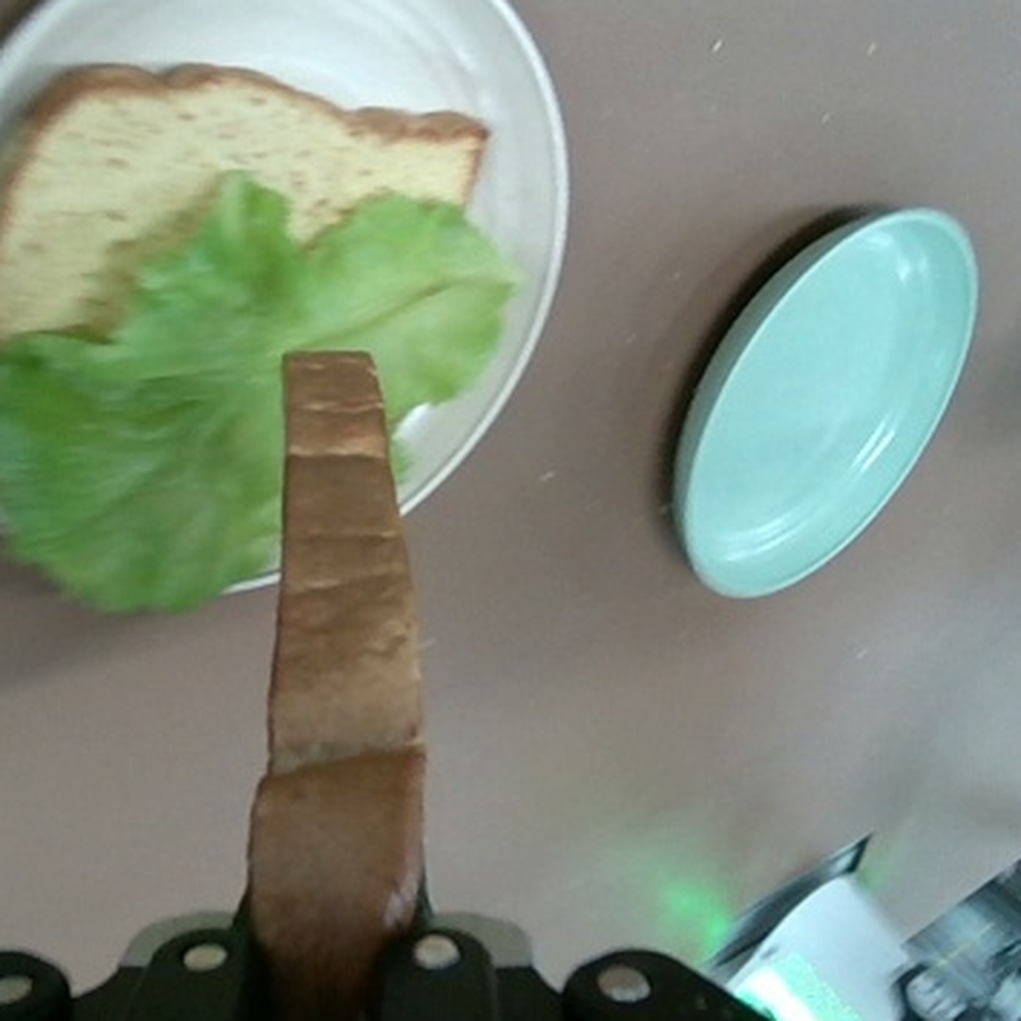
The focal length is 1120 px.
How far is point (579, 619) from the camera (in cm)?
52.0
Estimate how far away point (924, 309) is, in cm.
54.1
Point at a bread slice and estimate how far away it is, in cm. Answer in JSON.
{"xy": [122, 153], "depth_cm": 26.6}
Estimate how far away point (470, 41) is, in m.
0.32
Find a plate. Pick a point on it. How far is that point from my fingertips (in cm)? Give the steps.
Where the fingertips would meet: at (345, 868), depth ≈ 16.4 cm
Plate: at (823, 392), depth ≈ 54.4 cm
Forward = object depth - fingertip depth = 54.4 - 16.4 = 38.0 cm
Right of the fingertips ≈ 21.0 cm
Down from the fingertips ≈ -8.9 cm
Total distance = √(forward² + right² + down²) = √(38.0² + 21.0² + (-8.9)²) = 44.3 cm
